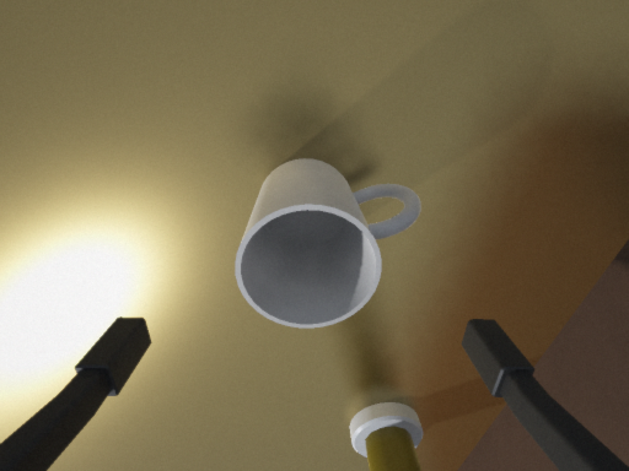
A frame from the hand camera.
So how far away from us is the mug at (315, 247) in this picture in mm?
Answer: 267 millimeters
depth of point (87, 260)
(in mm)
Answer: 271 millimeters
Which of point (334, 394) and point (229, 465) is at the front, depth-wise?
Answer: point (334, 394)
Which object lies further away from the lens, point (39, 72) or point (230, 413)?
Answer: point (230, 413)
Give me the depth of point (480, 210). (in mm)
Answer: 266 millimeters
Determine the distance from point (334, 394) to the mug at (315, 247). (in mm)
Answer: 208 millimeters
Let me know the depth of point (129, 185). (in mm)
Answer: 243 millimeters
